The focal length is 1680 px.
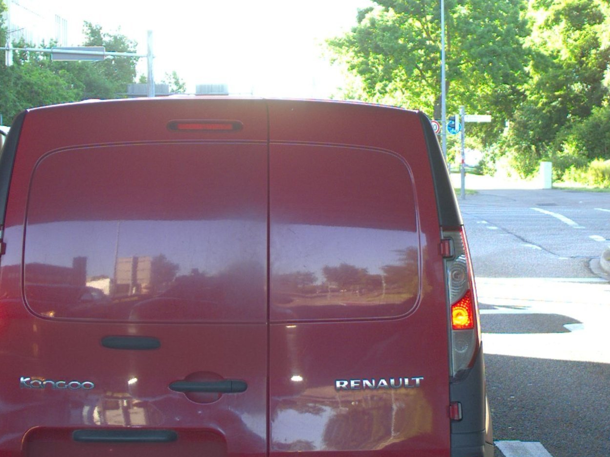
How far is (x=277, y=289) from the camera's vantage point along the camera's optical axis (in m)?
5.06

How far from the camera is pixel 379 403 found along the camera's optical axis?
16.7 feet

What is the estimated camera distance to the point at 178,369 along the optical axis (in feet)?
16.7

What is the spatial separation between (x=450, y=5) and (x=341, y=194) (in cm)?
6660

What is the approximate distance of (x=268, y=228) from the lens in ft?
16.7

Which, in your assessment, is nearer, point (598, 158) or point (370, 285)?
point (370, 285)

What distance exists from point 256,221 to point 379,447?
78cm

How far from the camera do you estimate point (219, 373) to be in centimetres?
509

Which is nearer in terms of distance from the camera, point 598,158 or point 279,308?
point 279,308

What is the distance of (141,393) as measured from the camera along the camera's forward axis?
5.08m

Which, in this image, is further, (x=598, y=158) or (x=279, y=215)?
(x=598, y=158)

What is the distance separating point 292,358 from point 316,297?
20 cm

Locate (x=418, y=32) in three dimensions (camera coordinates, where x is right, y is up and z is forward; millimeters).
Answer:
(4948, 8451, 72586)

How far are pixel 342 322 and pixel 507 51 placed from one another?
6587cm

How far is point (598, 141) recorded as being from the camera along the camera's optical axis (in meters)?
78.6

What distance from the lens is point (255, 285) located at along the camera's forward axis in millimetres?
5084

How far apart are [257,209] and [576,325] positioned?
38.7ft

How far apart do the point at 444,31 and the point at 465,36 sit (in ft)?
4.89

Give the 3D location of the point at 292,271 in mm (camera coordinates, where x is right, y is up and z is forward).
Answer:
(-38, -130, 5089)

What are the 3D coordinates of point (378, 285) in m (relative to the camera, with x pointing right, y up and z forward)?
(0.23, -0.17, 5.14)

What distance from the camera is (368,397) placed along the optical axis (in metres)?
5.11
